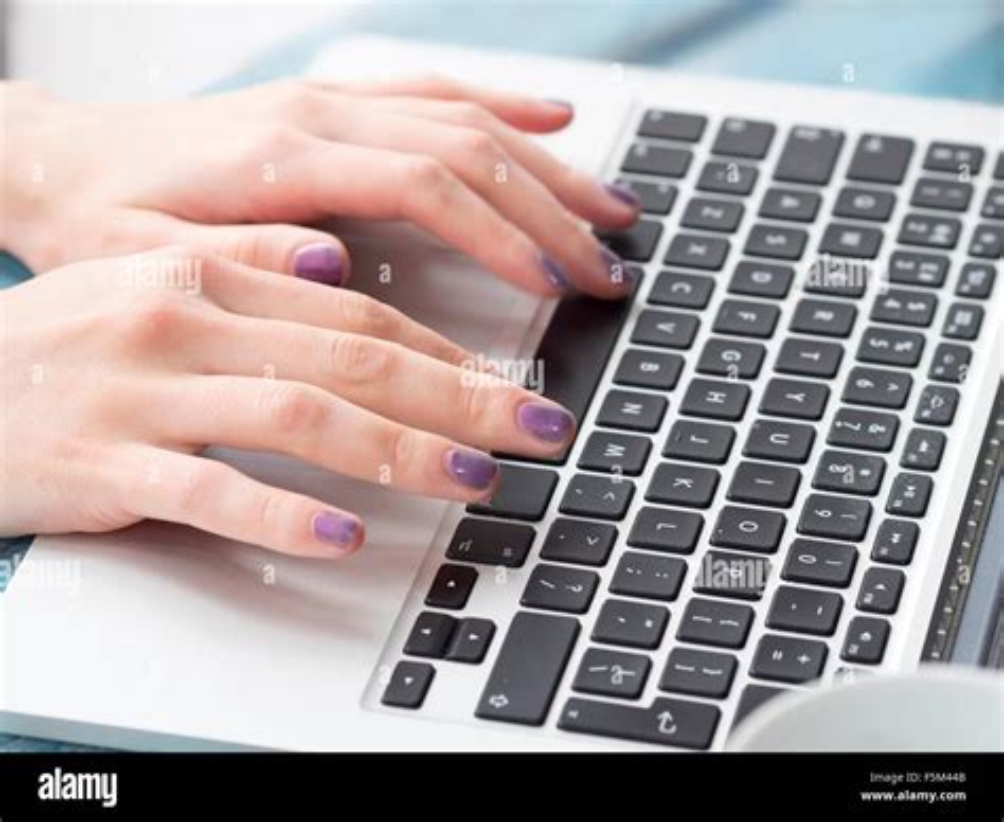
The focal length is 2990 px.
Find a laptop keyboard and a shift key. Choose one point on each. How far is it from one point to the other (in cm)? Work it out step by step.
Laptop keyboard: at (731, 435), depth ≈ 69.0 cm
Shift key: at (528, 668), depth ≈ 62.1 cm
Difference in the image plane ≈ 6.7 cm
Depth difference = 69.0 − 62.1 = 6.9 cm
Straight-line distance = √(difference in the image plane² + depth difference²) = √(6.7² + 6.9²) = 9.6 cm
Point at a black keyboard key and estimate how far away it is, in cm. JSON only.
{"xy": [644, 721], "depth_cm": 60.8}
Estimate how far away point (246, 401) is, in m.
0.665
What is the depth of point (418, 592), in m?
0.646
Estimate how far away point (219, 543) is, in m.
0.665
